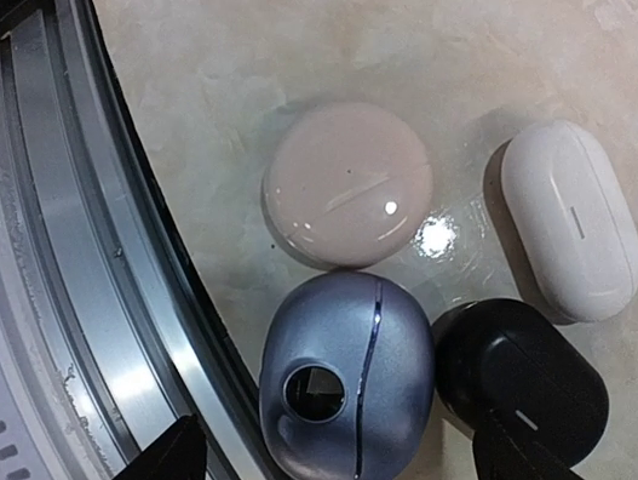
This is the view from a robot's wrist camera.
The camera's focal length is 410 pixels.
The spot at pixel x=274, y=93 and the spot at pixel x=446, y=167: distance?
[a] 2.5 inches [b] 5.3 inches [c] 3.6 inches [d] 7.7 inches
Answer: [a] 2.5 inches
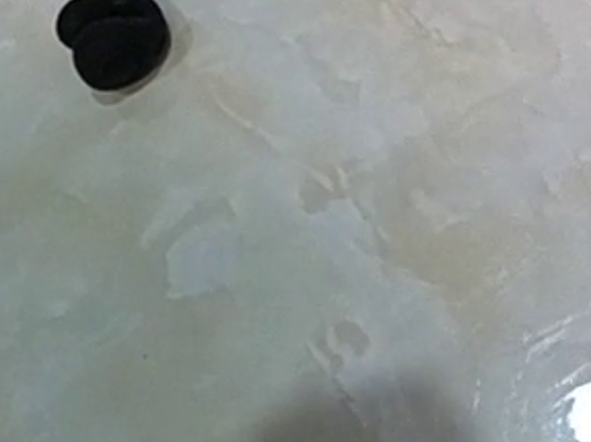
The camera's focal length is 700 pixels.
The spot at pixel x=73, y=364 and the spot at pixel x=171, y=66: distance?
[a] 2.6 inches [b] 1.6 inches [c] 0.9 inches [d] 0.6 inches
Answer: [a] 2.6 inches
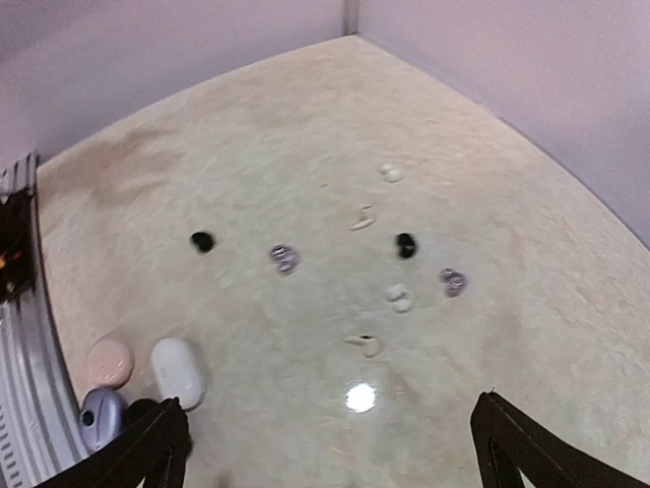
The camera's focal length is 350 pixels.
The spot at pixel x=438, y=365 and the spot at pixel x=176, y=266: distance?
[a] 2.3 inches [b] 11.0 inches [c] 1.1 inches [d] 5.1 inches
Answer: [b] 11.0 inches
